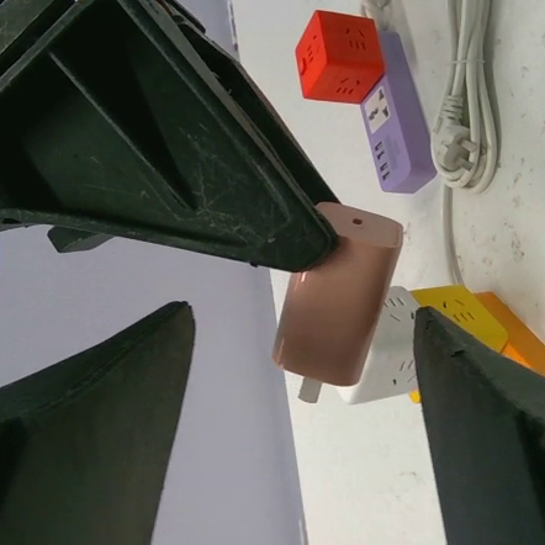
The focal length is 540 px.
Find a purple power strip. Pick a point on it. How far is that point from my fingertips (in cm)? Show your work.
Where the fingertips would meet: at (301, 316), depth ≈ 14.9 cm
Purple power strip: at (393, 114), depth ≈ 48.1 cm
Forward = object depth − fingertip depth = 48.1 − 14.9 = 33.2 cm
Right of the fingertips ≈ 7.2 cm
Down from the fingertips ≈ -14.5 cm
Distance = √(forward² + right² + down²) = √(33.2² + 7.2² + (-14.5)²) = 36.9 cm
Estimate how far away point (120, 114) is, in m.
0.127
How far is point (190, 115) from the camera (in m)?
0.128
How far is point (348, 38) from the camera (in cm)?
47.4
